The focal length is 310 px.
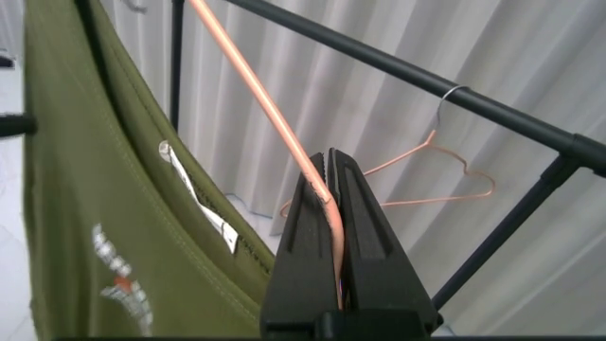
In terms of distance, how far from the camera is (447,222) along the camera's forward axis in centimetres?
115.0

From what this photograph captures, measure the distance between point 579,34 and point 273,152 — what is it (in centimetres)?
109.9

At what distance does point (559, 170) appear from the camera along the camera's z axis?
383mm

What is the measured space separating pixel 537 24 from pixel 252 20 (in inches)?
36.25

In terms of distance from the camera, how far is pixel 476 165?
3.299ft

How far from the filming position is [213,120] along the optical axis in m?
1.539

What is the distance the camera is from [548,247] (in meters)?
1.021

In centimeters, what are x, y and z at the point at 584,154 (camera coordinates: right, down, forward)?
(34.4, -2.1, 36.3)

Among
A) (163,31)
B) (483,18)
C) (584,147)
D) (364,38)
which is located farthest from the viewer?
(163,31)

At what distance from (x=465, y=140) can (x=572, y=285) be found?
0.616 m

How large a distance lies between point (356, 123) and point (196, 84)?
0.839m

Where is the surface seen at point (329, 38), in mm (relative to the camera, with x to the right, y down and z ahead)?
(44, -204, 464)

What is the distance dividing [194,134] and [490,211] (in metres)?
1.425

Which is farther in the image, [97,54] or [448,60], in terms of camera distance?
[448,60]

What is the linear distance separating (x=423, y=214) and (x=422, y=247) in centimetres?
17.3

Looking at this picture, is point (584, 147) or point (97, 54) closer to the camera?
point (97, 54)

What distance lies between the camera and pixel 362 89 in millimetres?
1081

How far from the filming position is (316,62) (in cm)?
112.6

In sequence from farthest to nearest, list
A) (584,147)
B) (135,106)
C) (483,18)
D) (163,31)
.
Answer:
(163,31) > (483,18) > (584,147) > (135,106)

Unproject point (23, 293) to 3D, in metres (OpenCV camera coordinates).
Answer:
(-0.955, 0.417, 1.041)

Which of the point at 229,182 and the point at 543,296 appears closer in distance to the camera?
the point at 543,296

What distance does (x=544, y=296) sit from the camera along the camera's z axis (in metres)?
1.067

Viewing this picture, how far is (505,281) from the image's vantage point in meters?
1.150
